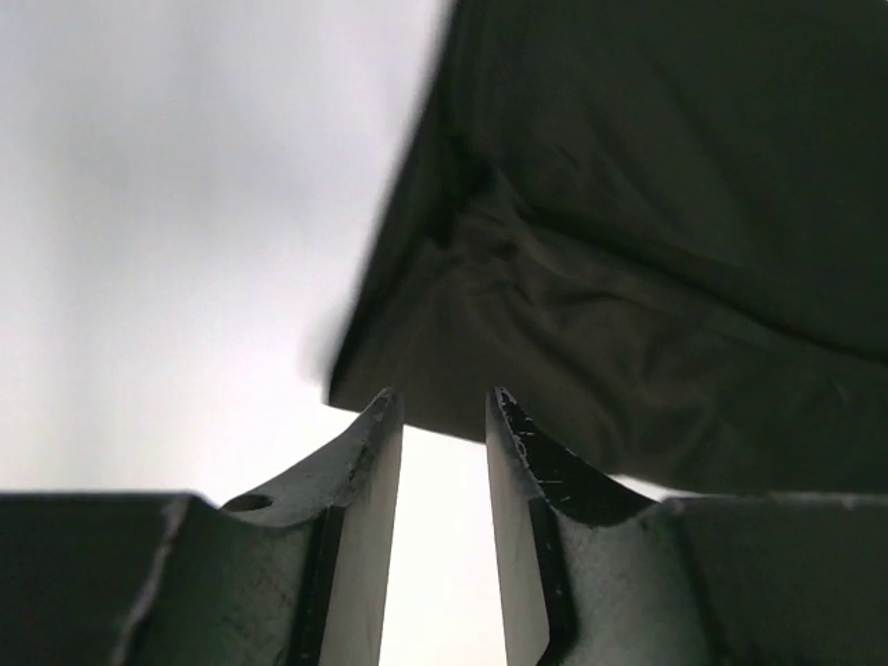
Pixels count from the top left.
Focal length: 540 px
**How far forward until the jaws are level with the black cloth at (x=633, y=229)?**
That'd be 0.091m.

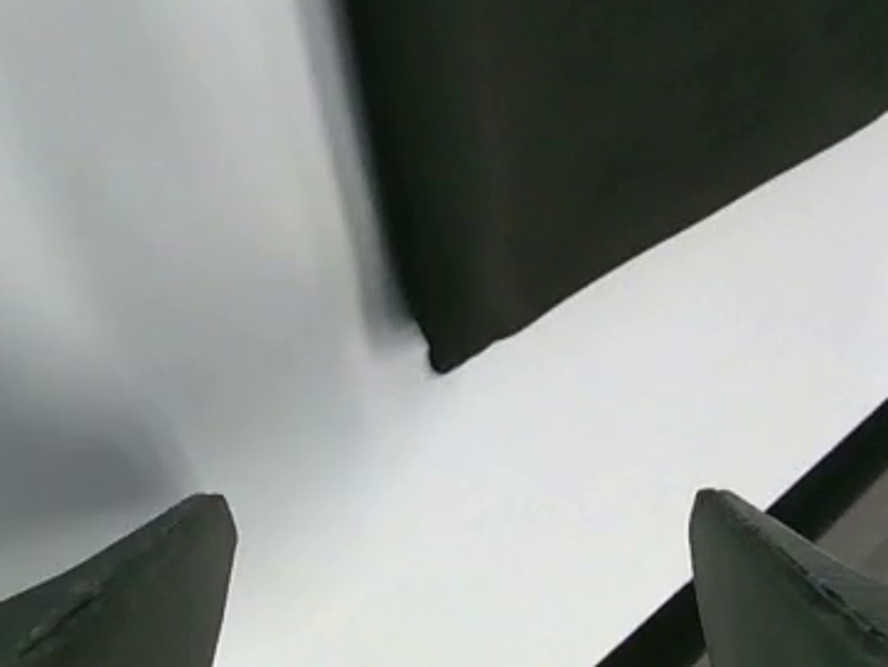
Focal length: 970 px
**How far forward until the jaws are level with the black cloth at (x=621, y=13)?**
That'd be 0.080m.

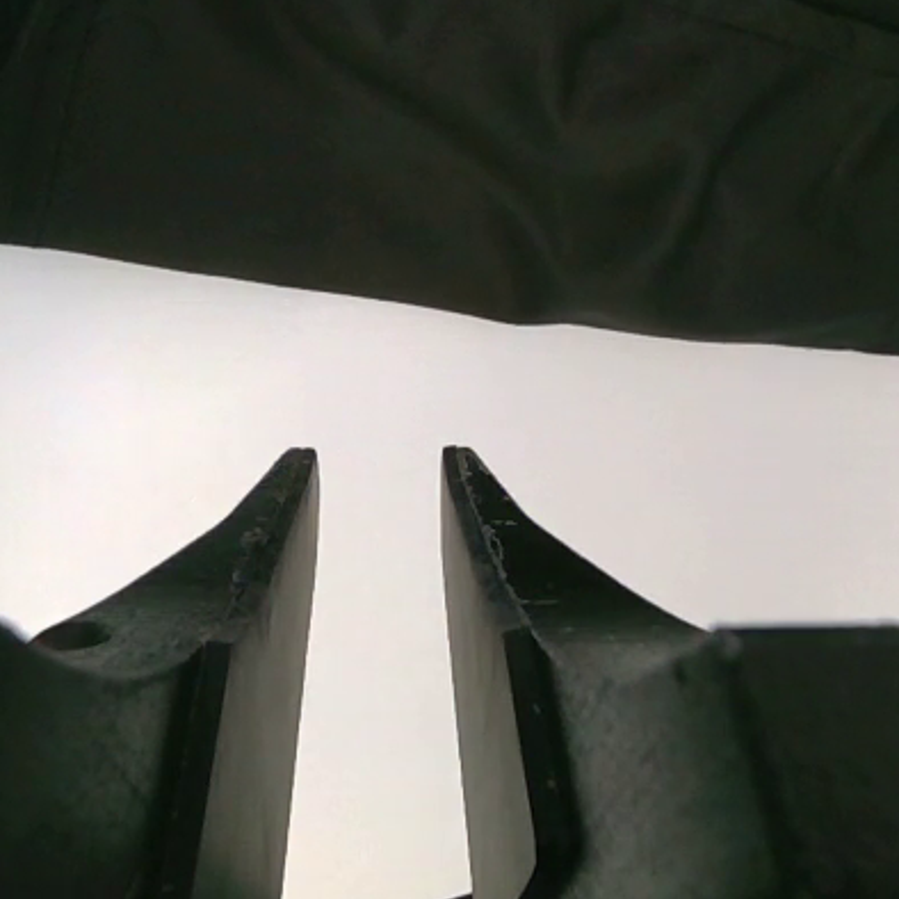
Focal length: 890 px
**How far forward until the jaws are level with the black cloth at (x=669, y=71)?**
That'd be 0.111m.

